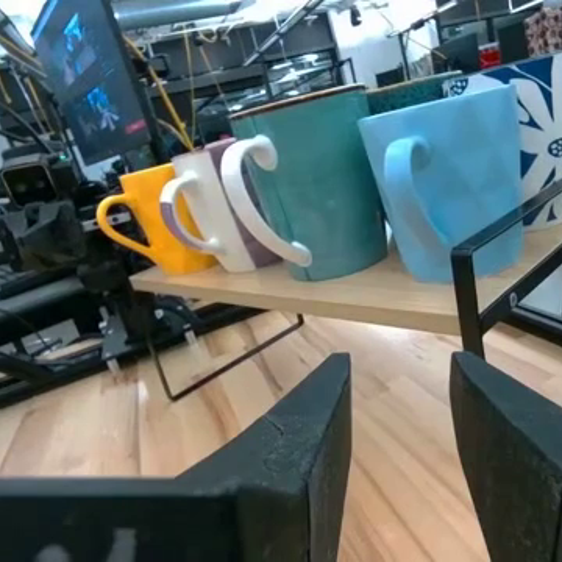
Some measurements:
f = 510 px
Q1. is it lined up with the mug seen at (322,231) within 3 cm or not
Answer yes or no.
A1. No

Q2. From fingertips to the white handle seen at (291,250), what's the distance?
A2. Approx. 23.4 cm

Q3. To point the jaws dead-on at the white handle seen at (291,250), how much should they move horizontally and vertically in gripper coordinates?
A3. Left by 5.5 cm, then down by 4.1 cm

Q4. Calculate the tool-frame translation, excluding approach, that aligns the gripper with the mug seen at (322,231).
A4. Left by 3.4 cm, then down by 3.0 cm

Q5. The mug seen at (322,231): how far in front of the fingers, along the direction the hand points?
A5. Approx. 23.2 cm

